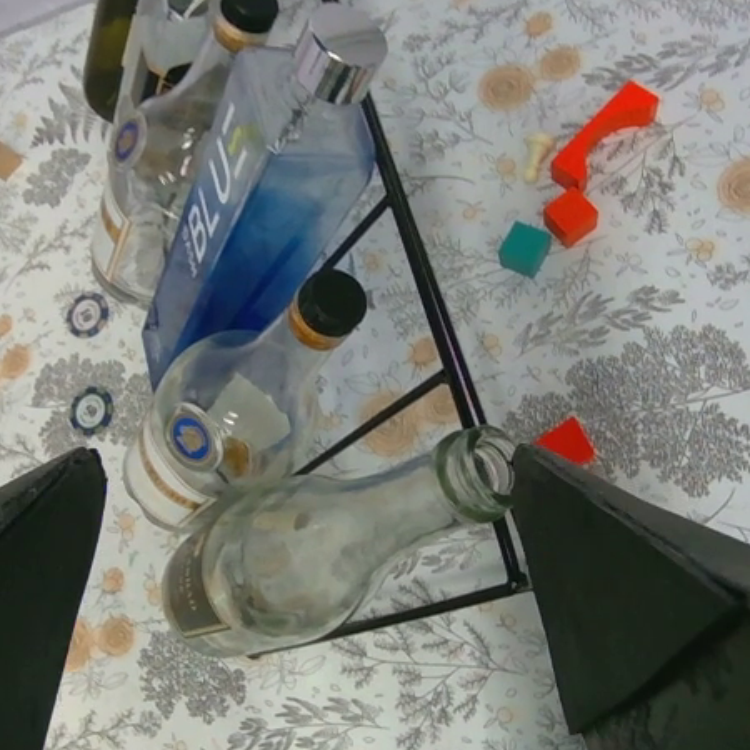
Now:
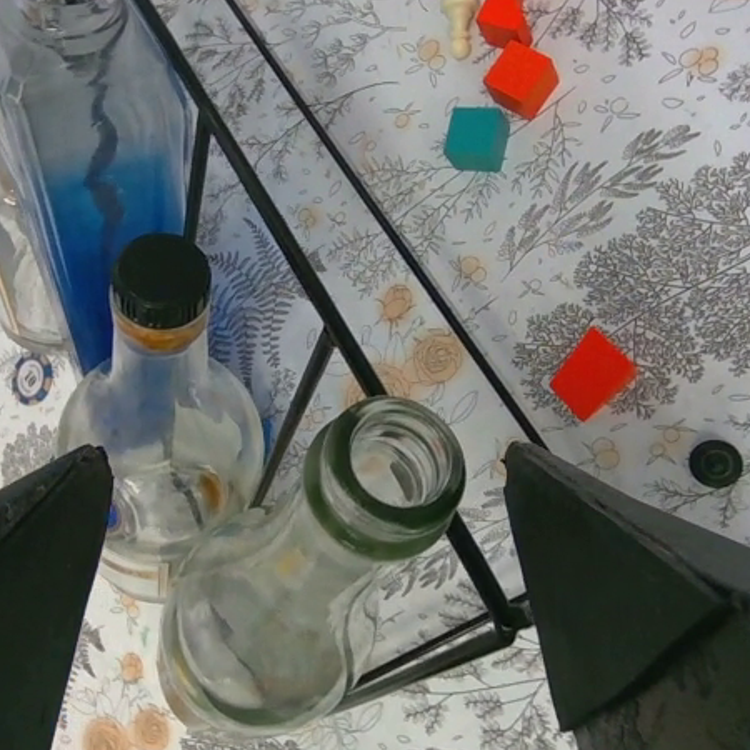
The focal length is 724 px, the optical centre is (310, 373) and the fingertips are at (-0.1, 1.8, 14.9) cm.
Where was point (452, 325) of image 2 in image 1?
[466, 383]
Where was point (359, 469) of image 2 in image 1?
[472, 463]
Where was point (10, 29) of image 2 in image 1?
[278, 100]
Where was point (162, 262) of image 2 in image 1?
[342, 291]
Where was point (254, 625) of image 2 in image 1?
[314, 551]
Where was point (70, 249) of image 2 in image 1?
[234, 247]
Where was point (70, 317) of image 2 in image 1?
[203, 296]
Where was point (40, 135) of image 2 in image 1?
[265, 173]
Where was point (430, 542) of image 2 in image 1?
[498, 517]
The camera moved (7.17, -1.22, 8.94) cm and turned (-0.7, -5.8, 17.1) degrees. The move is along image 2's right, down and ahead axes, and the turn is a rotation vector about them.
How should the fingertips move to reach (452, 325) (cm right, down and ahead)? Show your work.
In image 1: (466, 383)
Lens distortion: small
With the camera's turn undone = (466, 383) rotated by (0.7, 5.8, -17.1) degrees = (538, 316)
Shift in x = 538 - 452 = 86 px
Pixels from centre = 538 - 310 = 228 px
Depth = (focal length × move right - pixels from centre × move ahead) / shift = (724 × 7.17 - 228 × 8.94) / 86 = (5191.08 - 2038.32) / 86 = 3152.76 / 86 = 36.7 cm
Right of the camera = (x - centre x) × depth / focal length = (452 - 310) × 36.7 / 724 = 7.2 cm
Down from the camera = (y - centre y) × depth / focal length = (325 - 373) × 36.7 / 724 = -2.4 cm
Offset = (right, down, depth) - fingertips = (7.2, -2.4, 36.7) - (-0.1, 1.8, 14.9) = (7.3, -4.2, 21.8) cm
Between the fingers? no
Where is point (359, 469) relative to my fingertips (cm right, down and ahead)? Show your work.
In image 1: (472, 463)
Lens distortion: small
With the camera's turn undone = (472, 463) rotated by (0.7, 5.8, -17.1) degrees = (569, 393)
Shift in x = 569 - 359 = 210 px
Pixels from centre = 569 - 310 = 259 px
Depth = (focal length × move right - pixels from centre × move ahead) / shift = (724 × 7.17 - 259 × 8.94) / 210 = (5191.08 - 2315.46) / 210 = 2875.62 / 210 = 13.7 cm
Right of the camera = (x - centre x) × depth / focal length = (359 - 310) × 13.7 / 724 = 0.9 cm
Down from the camera = (y - centre y) × depth / focal length = (469 - 373) × 13.7 / 724 = 1.8 cm
Offset = (right, down, depth) - fingertips = (0.9, 1.8, 13.7) - (-0.1, 1.8, 14.9) = (1.0, 0.0, -1.2) cm
Between the fingers? yes
